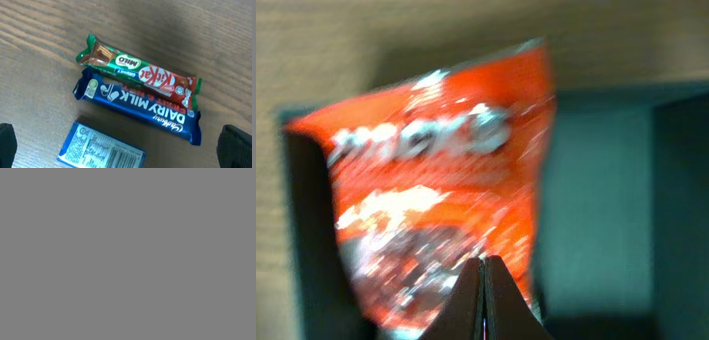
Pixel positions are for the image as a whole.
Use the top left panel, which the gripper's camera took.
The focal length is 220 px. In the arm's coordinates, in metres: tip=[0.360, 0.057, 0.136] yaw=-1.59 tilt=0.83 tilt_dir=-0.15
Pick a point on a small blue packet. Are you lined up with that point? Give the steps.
Small blue packet: at (102, 151)
Where the gripper would land if it went straight down: (94, 139)
Error right in the picture ≈ 0.007 m
Error up in the picture ≈ -0.011 m
Picture right, in the arm's axes = (cos(yaw), sin(yaw)) = (cos(-1.59), sin(-1.59)) = (-0.019, -1.000)
Picture up, in the arm's axes = (-sin(yaw), cos(yaw)) = (1.000, -0.019)
Move = error right · picture right + error up · picture up = 0.007 · (-0.019, -1.000) + (-0.011) · (1.000, -0.019) = (-0.011, -0.007) m
Goal = tip + move = (0.360, 0.057) + (-0.011, -0.007) = (0.349, 0.050) m
Distance to move = √((-0.011)² + (-0.007)²) = 0.013 m
Lined up (within 0.02 m)? 0.013 < 0.02, so yes
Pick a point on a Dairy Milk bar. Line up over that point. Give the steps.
Dairy Milk bar: at (138, 105)
Where the gripper would land if it went straight down: (94, 139)
Error right in the picture ≈ 0.043 m
Error up in the picture ≈ 0.034 m
Picture right, in the arm's axes = (cos(yaw), sin(yaw)) = (cos(-1.59), sin(-1.59)) = (-0.019, -1.000)
Picture up, in the arm's axes = (-sin(yaw), cos(yaw)) = (1.000, -0.019)
Move = error right · picture right + error up · picture up = 0.043 · (-0.019, -1.000) + 0.034 · (1.000, -0.019) = (0.033, -0.044) m
Goal = tip + move = (0.360, 0.057) + (0.033, -0.044) = (0.393, 0.013) m
Distance to move = √(0.033² + (-0.044)²) = 0.055 m
Lined up before moving (within 0.02 m)? 0.055 ≥ 0.02, so no
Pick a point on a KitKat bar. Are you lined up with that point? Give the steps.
KitKat bar: at (141, 74)
Where the gripper would land if it went straight down: (94, 139)
Error right in the picture ≈ 0.047 m
Error up in the picture ≈ 0.067 m
Picture right, in the arm's axes = (cos(yaw), sin(yaw)) = (cos(-1.59), sin(-1.59)) = (-0.019, -1.000)
Picture up, in the arm's axes = (-sin(yaw), cos(yaw)) = (1.000, -0.019)
Move = error right · picture right + error up · picture up = 0.047 · (-0.019, -1.000) + 0.067 · (1.000, -0.019) = (0.066, -0.048) m
Goal = tip + move = (0.360, 0.057) + (0.066, -0.048) = (0.426, 0.009) m
Distance to move = √(0.066² + (-0.048)²) = 0.082 m
Lined up (within 0.02 m)? 0.082 ≥ 0.02, so no
